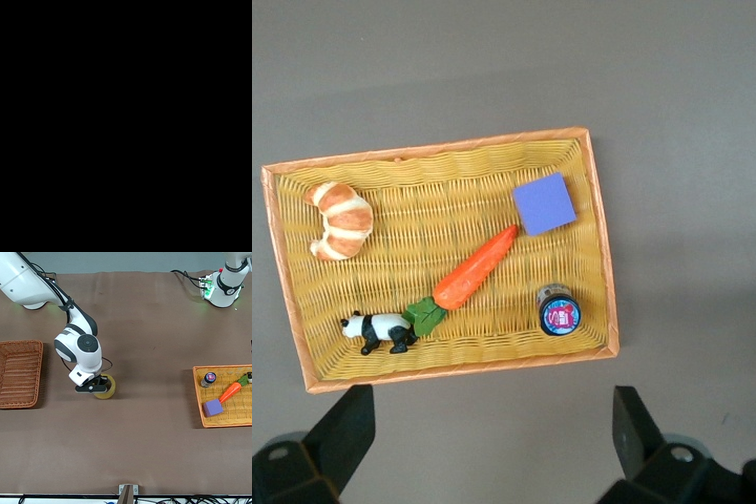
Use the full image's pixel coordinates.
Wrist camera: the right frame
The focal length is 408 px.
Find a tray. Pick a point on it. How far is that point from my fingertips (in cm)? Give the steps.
Where the fingertips would meet: at (493, 410), depth ≈ 16.4 cm
Tray: at (600, 241), depth ≈ 48.9 cm
Ahead = object depth - fingertip depth = 48.9 - 16.4 = 32.5 cm
Right of the fingertips ≈ 10.8 cm
Down from the fingertips ≈ -8.0 cm
Total distance = √(ahead² + right² + down²) = √(32.5² + 10.8² + (-8.0)²) = 35.2 cm
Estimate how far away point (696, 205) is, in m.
0.549
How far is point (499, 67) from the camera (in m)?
0.530
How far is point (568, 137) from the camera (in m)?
0.483
